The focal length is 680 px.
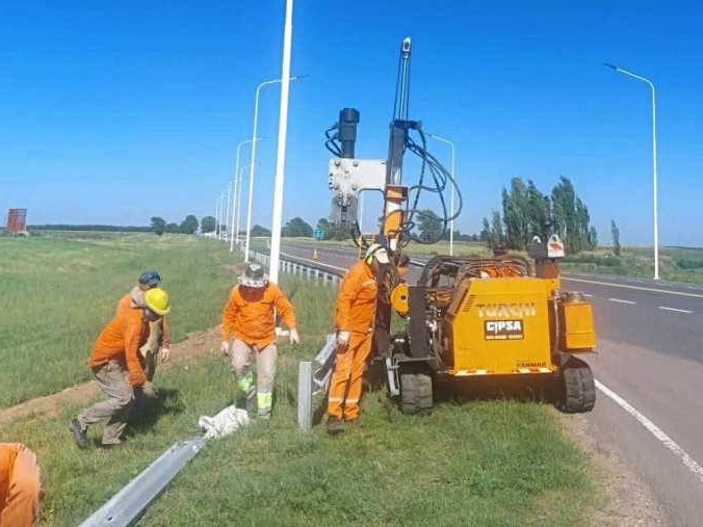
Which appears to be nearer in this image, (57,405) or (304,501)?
(304,501)

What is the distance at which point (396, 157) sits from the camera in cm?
991

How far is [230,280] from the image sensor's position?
2773 centimetres

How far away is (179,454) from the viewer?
210 inches

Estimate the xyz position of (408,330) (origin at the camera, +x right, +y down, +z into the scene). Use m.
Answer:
(0.61, 0.71, 7.30)

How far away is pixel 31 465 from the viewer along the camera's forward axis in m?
2.88

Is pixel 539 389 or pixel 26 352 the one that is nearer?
pixel 539 389

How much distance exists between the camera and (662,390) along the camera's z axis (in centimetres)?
830

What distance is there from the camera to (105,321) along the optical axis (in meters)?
18.0

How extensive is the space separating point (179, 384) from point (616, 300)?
47.5 ft

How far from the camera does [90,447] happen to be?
6.69 m

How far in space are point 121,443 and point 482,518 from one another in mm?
3836

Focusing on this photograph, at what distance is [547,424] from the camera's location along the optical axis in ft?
21.1

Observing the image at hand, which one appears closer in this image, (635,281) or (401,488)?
(401,488)

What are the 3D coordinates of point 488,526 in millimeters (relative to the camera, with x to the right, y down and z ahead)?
(857, 1649, 4241)

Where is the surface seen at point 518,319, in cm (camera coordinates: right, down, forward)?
(175, 59, 707)

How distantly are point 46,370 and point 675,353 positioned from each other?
10.6 metres

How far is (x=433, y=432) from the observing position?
6.33 meters

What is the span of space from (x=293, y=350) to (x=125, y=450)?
4777 mm

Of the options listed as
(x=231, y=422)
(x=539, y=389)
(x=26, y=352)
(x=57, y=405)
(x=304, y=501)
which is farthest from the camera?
(x=26, y=352)

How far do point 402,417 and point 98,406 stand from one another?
291cm

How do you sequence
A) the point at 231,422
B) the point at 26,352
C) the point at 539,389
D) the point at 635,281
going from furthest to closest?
the point at 635,281 > the point at 26,352 > the point at 539,389 > the point at 231,422

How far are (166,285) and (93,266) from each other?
28.3 m
